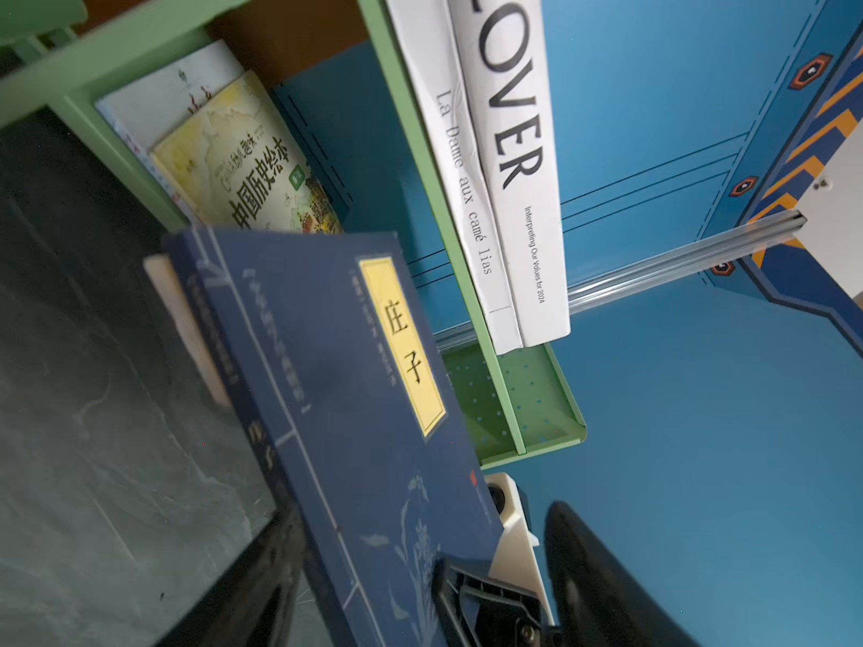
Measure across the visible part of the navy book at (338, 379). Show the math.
Real size ≈ 15.3 cm
Edge pixels: (277, 234), (436, 612)
Size in pixels = sqrt((436 - 277)^2 + (612 - 234)^2) = 410 px
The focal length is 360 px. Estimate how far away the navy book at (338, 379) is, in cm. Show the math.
Depth = focal length * real size / size in pixels = 360 * 15.3 / 410 = 13.4 cm
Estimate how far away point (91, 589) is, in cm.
22.5
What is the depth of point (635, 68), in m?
0.44
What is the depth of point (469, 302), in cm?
28.7
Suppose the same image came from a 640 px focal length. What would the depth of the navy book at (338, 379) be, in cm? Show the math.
Depth = focal length * real size / size in pixels = 640 * 15.3 / 410 = 23.9 cm
